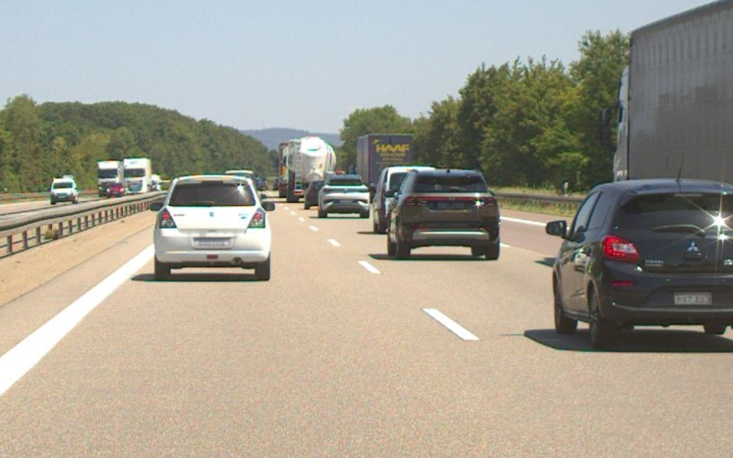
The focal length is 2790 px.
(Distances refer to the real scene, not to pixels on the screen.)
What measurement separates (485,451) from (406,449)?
17.6 inches

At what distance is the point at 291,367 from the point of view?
2209 cm

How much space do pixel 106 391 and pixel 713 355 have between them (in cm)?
668

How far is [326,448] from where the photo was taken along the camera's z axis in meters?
15.7

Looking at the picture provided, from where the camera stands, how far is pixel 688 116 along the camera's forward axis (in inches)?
1790

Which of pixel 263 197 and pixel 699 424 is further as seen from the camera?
pixel 263 197

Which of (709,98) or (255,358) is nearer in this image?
(255,358)

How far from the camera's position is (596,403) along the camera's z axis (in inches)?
743

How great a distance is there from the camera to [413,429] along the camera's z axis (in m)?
16.9

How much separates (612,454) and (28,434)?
3432mm

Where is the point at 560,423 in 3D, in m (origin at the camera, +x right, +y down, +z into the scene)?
(1.20, 1.19, 17.34)

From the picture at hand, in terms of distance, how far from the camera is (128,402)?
18545 millimetres

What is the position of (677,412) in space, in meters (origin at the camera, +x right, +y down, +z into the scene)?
(2.00, 1.18, 18.11)

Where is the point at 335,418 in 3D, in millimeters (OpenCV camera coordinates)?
(-199, 1174, 17450)

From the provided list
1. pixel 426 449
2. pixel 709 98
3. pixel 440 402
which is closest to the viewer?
pixel 426 449

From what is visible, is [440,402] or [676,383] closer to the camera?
[440,402]

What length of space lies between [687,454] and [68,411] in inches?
170

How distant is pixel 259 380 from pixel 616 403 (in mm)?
2916

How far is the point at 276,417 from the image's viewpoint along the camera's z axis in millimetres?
17618

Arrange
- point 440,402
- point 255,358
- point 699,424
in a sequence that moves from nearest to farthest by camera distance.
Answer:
point 699,424 → point 440,402 → point 255,358

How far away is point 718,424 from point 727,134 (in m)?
24.7

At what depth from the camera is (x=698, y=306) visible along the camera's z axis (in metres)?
22.9

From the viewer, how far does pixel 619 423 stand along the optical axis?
57.0 ft
